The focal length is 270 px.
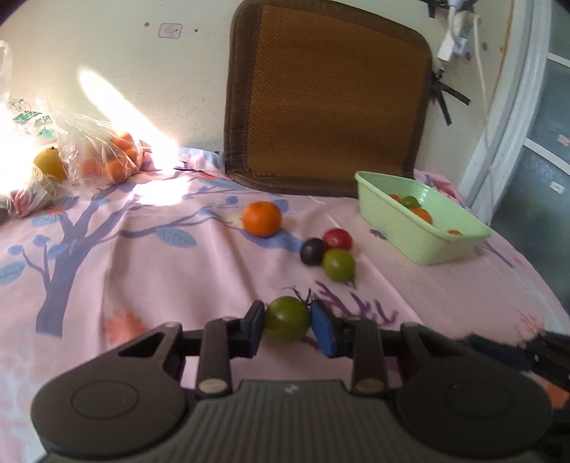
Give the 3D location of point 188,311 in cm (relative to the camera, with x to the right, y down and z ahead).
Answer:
(-6.6, 4.3, 16.0)

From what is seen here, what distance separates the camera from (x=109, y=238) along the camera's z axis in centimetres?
18.9

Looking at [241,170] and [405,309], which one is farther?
[241,170]

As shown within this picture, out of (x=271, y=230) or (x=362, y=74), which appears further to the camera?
(x=362, y=74)

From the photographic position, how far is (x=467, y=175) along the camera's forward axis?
0.607 meters

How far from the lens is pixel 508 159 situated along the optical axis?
19.06 inches

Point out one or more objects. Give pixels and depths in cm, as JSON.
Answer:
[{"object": "green tomato", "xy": [338, 264], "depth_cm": 21.1}, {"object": "orange tangerine", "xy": [262, 218], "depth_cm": 24.2}, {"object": "red tomato", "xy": [337, 239], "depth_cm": 24.1}, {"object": "brown woven cushion", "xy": [328, 100], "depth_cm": 38.1}, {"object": "pale green basin", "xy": [420, 235], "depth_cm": 25.7}, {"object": "dark tomato", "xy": [312, 251], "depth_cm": 22.4}]

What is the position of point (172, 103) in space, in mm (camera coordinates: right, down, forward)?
(-178, -212, 327)

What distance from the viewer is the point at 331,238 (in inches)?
9.53

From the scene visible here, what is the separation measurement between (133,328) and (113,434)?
11.5cm

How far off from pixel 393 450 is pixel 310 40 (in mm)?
443

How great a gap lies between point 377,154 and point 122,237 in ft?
1.456

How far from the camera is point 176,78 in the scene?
12.02 inches

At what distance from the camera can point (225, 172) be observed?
0.382m

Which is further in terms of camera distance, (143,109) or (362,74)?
(362,74)

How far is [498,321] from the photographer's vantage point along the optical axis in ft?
0.736

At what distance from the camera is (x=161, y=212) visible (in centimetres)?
25.0

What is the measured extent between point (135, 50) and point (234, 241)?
1.065 ft
